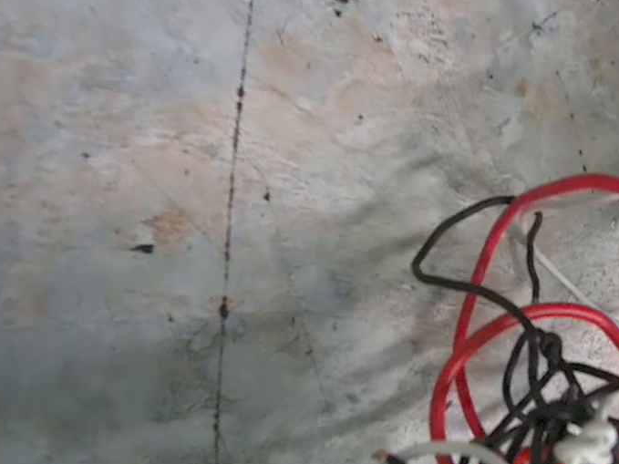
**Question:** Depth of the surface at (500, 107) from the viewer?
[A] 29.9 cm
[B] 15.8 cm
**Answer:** B

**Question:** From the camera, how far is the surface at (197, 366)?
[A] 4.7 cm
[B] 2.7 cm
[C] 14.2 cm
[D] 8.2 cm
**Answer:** C

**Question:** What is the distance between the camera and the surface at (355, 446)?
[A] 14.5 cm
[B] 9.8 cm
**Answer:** A

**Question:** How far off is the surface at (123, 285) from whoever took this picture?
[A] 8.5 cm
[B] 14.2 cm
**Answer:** B

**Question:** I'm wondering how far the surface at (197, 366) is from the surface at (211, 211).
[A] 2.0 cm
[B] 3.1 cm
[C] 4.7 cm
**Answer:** B

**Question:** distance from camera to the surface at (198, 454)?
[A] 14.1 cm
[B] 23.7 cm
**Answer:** A

